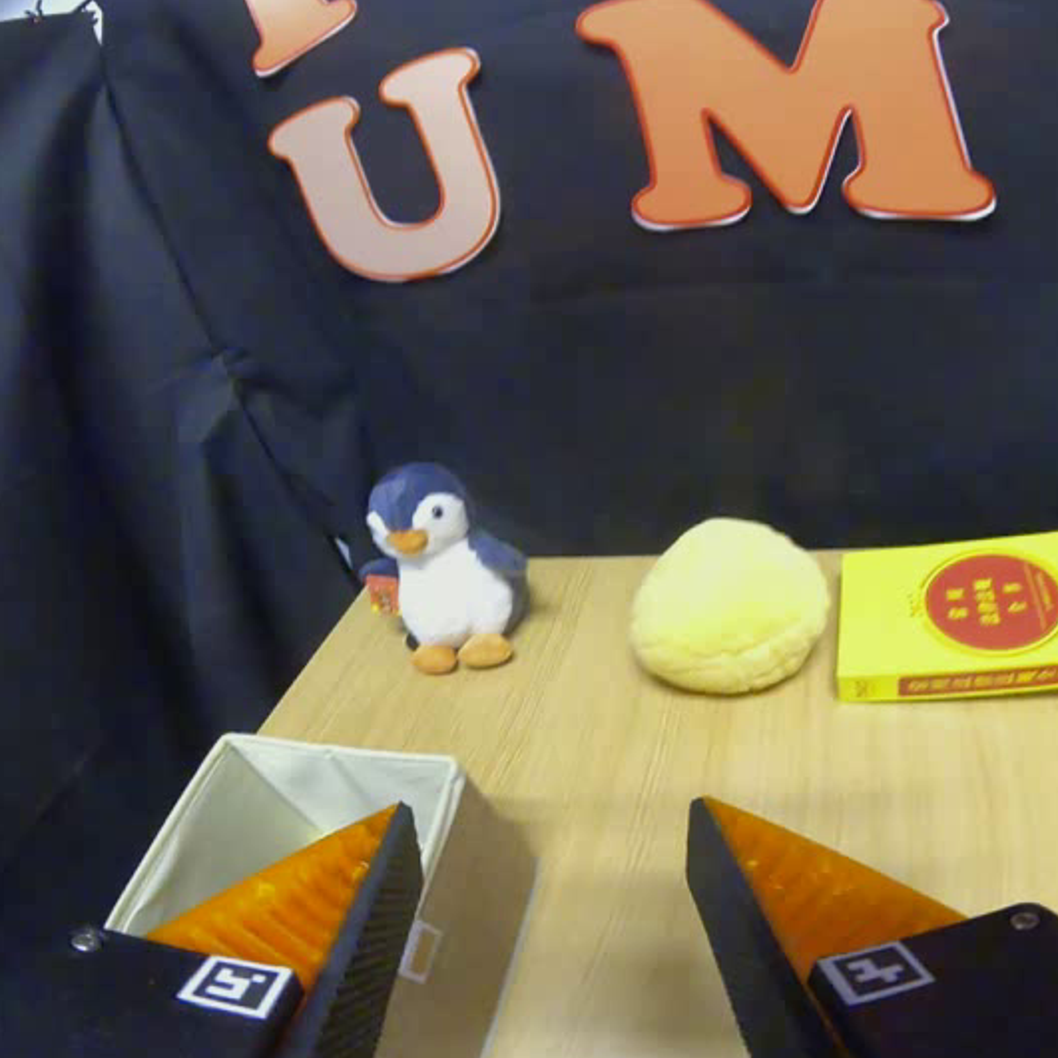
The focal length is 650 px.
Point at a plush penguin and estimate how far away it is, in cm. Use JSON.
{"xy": [445, 572], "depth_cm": 62.6}
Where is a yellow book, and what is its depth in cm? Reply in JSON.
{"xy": [985, 616], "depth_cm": 45.7}
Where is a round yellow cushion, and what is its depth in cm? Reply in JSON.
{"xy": [732, 606], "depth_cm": 49.2}
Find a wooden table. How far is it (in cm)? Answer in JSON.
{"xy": [1009, 801], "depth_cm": 35.7}
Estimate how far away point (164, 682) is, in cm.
89.7
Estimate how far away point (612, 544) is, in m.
0.87
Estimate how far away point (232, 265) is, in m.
0.81
